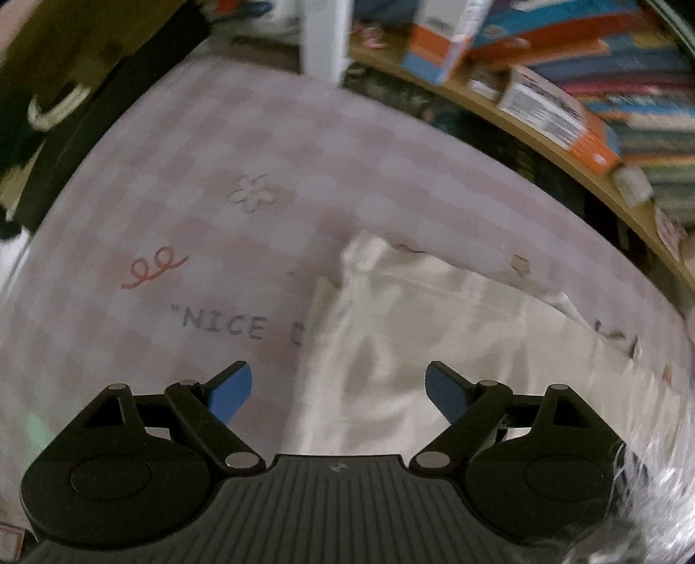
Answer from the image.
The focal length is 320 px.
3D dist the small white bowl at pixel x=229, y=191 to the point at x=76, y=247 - small white bowl not visible
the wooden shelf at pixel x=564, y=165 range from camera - 25.8 cm
